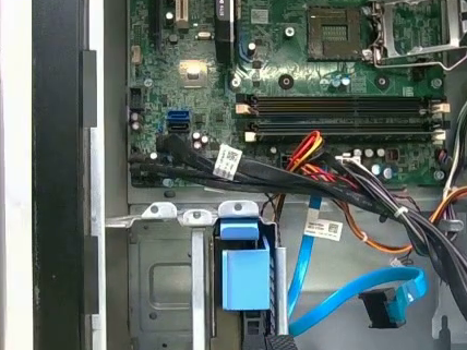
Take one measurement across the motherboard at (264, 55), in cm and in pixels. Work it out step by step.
Physical size ~ 23.2 cm
Edge pixels: (130, 55), (439, 55)
Size in the image = 439 - 130 = 309 px
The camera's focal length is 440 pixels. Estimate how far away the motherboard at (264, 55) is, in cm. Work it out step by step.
Depth = focal length * physical size / size in the image = 440 * 23.2 / 309 = 33.0 cm
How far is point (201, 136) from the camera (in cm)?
32.6
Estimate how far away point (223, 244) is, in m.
0.19
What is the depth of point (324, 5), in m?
0.33
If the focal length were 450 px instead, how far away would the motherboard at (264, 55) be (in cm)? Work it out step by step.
Depth = focal length * physical size / size in the image = 450 * 23.2 / 309 = 33.8 cm
